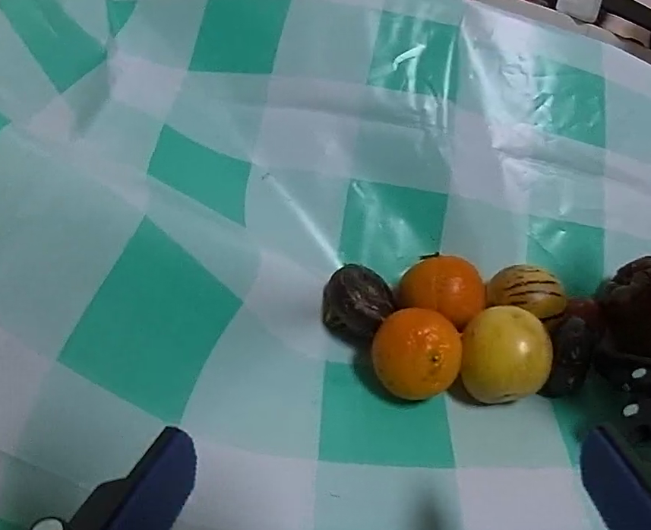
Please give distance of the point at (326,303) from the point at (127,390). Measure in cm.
Close to 10.5cm.
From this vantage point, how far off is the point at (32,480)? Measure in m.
The depth is 0.116m.
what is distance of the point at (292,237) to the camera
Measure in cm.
The camera is 24.8cm from the point at (292,237).
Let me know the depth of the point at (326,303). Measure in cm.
It's about 22.3cm away.
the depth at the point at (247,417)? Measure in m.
0.181m from the camera.
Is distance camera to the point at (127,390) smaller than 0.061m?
no
